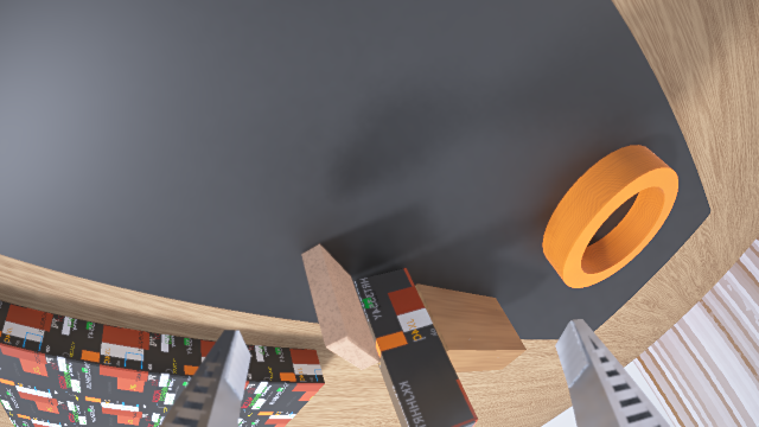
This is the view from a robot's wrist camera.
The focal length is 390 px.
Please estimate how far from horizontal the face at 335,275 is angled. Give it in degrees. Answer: 89 deg
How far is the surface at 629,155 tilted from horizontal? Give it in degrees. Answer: 90 deg
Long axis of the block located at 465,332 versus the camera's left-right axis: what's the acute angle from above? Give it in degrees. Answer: 35 deg
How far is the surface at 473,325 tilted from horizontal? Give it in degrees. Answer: 90 deg
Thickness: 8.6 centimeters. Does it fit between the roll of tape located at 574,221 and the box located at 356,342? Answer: Yep
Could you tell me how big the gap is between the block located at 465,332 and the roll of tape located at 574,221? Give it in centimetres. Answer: 4.5 centimeters
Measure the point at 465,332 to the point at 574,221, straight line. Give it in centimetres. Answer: 8.8 centimeters
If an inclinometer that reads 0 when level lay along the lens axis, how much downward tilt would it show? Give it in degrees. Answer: 45 deg
